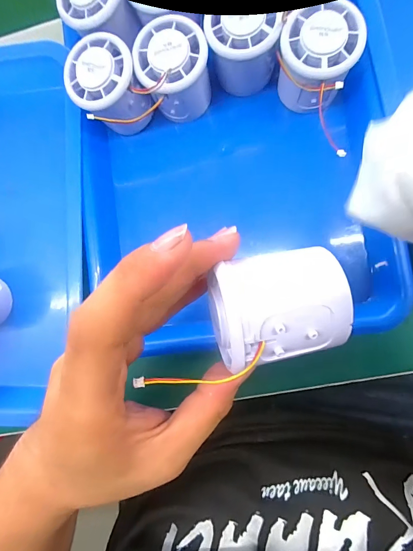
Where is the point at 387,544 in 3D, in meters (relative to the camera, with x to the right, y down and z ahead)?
(0.135, 0.200, 0.237)

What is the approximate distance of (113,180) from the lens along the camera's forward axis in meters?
0.286

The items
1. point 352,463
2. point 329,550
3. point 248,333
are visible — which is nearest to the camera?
point 248,333

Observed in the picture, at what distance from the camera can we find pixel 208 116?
0.294 m

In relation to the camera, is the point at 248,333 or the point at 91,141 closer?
the point at 248,333

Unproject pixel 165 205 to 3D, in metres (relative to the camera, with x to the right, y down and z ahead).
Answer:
(-0.040, -0.068, 0.308)

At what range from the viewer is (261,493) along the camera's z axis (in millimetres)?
269

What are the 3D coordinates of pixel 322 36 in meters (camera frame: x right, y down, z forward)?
(0.079, -0.162, 0.216)

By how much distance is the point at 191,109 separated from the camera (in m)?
0.268

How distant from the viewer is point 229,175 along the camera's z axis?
0.312 m

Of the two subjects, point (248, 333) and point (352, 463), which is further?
point (352, 463)

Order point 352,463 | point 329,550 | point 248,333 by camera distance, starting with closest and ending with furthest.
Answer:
point 248,333, point 329,550, point 352,463

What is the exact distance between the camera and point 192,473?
299mm

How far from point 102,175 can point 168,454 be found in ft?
0.748

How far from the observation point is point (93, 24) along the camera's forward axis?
24.8cm

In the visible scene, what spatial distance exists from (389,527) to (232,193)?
1.006ft

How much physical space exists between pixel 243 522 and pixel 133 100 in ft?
1.142

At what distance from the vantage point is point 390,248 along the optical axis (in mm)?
242

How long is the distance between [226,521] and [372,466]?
0.133m

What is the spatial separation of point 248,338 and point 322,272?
44mm

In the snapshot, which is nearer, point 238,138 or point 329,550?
point 329,550

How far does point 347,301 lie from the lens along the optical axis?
0.138 metres

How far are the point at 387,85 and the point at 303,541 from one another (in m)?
0.348
